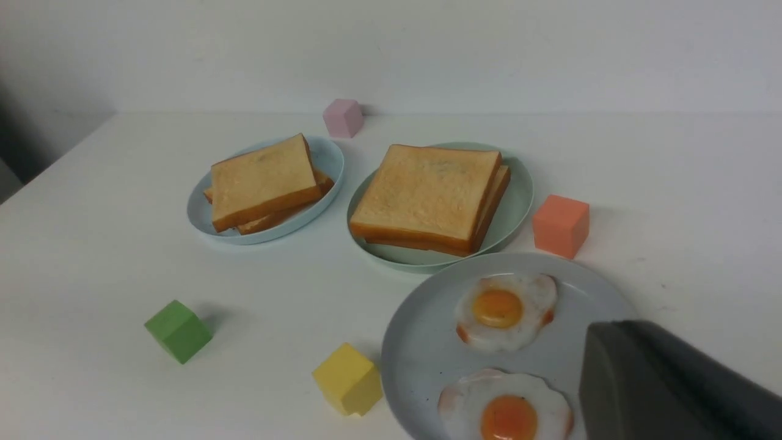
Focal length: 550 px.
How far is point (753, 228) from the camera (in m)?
0.457
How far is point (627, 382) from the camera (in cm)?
9.0
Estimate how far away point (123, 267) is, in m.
0.616
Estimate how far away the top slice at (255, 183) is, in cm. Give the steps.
Actual size ≈ 11.4 cm
Edge pixels: (213, 198), (311, 165)
Apparent size = √((311 - 213)² + (198 - 165)²) = 103 px
Distance = focal length × actual size / apparent size = 550 × 11.4 / 103 = 60.9 cm
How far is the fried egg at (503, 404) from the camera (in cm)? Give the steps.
Actual size ≈ 8.8 cm
Edge pixels: (438, 404), (567, 404)
Apparent size = 567 - 438 = 129 px
Distance = focal length × actual size / apparent size = 550 × 8.8 / 129 = 37.5 cm
